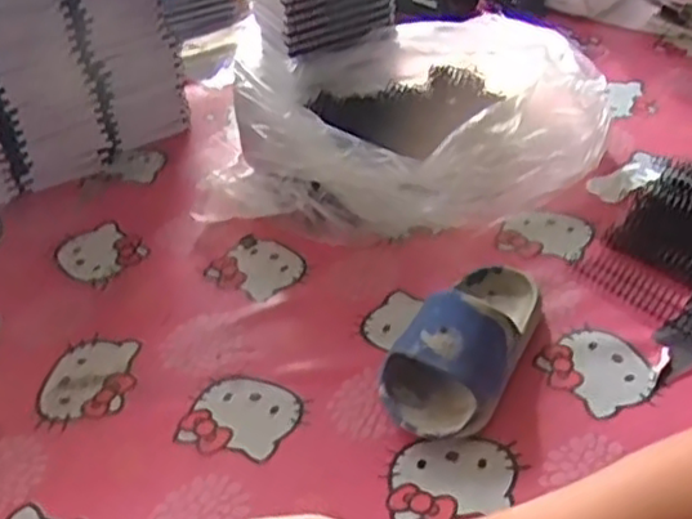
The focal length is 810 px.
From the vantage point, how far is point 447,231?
74.9cm

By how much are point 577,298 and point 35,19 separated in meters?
0.565

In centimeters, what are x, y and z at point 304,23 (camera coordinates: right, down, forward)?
(-4.3, -24.5, 83.7)

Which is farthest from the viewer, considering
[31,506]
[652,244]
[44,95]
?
[44,95]

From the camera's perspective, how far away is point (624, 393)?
585 millimetres

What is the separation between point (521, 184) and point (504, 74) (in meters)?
0.149

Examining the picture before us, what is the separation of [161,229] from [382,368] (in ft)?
0.995

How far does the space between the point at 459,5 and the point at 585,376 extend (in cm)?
71.0

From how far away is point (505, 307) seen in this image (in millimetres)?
646

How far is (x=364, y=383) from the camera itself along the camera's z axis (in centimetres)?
60.5

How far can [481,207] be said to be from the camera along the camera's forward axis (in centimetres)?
75.8

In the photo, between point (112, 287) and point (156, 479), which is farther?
point (112, 287)

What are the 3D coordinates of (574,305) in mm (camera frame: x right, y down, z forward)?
(184, 37, 650)

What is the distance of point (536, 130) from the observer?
30.46 inches

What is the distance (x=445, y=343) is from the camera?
1.874ft

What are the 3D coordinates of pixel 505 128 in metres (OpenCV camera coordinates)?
(0.152, -0.125, 0.763)

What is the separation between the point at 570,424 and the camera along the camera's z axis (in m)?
0.560

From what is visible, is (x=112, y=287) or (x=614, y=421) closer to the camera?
(x=614, y=421)

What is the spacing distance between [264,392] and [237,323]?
0.076m

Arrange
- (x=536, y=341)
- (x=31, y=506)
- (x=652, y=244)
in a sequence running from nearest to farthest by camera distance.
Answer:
(x=31, y=506), (x=536, y=341), (x=652, y=244)

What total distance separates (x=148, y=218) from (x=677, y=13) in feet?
2.351

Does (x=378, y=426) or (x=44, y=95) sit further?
(x=44, y=95)

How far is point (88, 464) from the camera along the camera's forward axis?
1.885 feet
